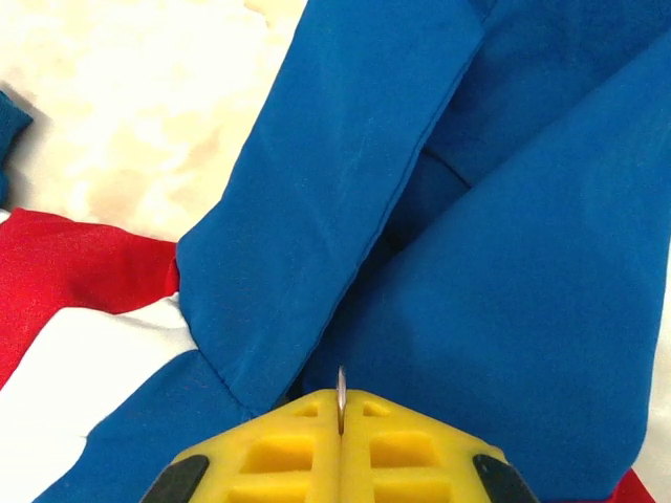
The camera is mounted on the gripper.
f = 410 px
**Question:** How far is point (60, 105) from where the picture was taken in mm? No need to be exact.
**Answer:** 262 mm.

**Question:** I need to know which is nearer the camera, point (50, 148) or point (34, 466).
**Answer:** Point (34, 466).

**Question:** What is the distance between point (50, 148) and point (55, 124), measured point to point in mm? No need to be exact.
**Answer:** 17 mm.

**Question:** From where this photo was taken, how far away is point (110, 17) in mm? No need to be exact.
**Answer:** 275 mm.

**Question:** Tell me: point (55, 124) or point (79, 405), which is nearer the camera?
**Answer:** Point (79, 405).

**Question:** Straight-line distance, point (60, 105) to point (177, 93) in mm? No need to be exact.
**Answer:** 86 mm.

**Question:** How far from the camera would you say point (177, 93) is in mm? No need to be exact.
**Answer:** 242 mm.

